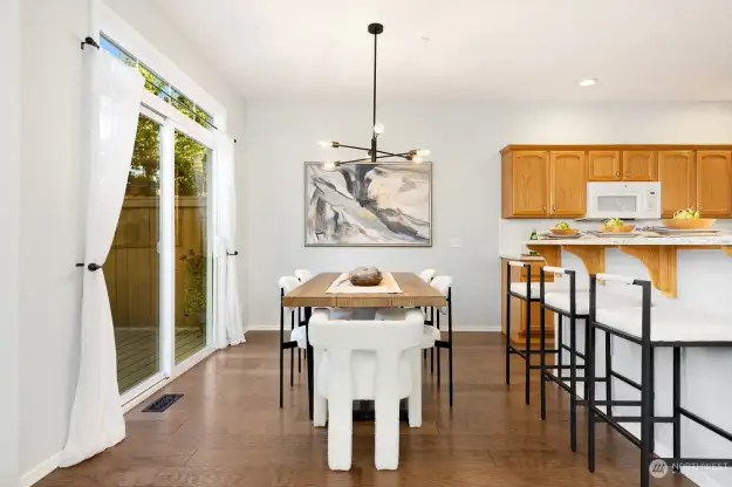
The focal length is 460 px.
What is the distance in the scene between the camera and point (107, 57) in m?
2.52

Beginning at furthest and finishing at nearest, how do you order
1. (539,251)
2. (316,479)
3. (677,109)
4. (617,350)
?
(677,109) → (539,251) → (617,350) → (316,479)

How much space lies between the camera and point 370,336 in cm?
210

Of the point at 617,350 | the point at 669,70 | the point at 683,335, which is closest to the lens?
the point at 683,335

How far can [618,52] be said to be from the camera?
410 cm

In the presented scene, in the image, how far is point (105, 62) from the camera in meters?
2.51

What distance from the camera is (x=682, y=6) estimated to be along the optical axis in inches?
129

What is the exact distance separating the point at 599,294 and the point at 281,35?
121 inches

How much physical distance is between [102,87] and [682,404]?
331cm

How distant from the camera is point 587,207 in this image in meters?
5.22

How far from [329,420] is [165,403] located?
1.57 metres

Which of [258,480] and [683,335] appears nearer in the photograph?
[683,335]

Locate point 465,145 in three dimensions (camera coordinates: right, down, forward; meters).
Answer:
(1.20, -1.18, 5.57)

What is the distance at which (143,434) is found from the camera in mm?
2646

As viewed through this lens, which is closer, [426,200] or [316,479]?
[316,479]

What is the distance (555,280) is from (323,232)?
2.86m

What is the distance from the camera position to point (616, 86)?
4972 millimetres

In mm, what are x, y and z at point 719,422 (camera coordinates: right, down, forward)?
(1513, 764, 1984)

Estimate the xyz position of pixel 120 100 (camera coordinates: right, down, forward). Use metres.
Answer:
(-1.39, -0.81, 2.62)

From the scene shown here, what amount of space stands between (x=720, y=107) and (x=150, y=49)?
615 centimetres

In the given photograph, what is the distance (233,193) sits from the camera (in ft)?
15.7

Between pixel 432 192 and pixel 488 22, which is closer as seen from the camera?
pixel 488 22

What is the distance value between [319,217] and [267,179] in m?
0.78
